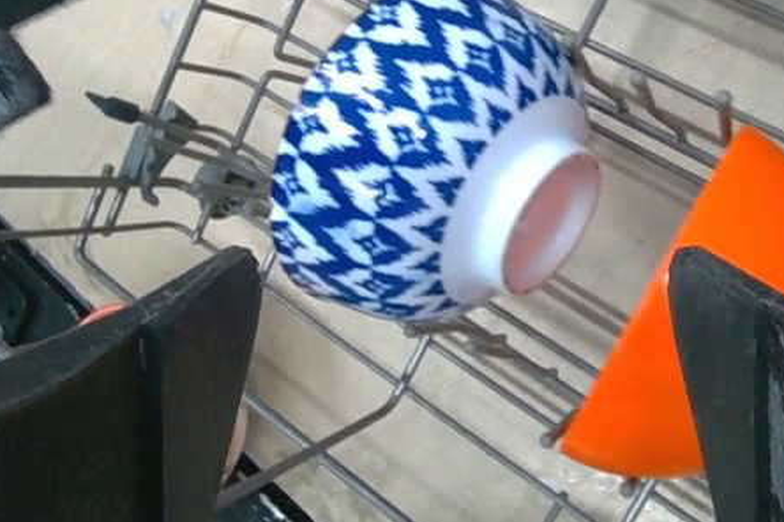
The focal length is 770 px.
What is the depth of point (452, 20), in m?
0.209
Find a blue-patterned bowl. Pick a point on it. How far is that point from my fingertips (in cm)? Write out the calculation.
Where the fingertips would meet: pixel (463, 260), depth ~ 15.0 cm
Blue-patterned bowl: pixel (438, 178), depth ~ 20.2 cm
Forward = object depth - fingertip depth = 20.2 - 15.0 = 5.2 cm
Right of the fingertips ~ -0.7 cm
Down from the fingertips ~ -1.6 cm
Total distance = sqrt(forward**2 + right**2 + down**2) = sqrt(5.2**2 + (-0.7)**2 + (-1.6)**2) = 5.5 cm
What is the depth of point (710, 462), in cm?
12.4
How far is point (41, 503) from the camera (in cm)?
7.3
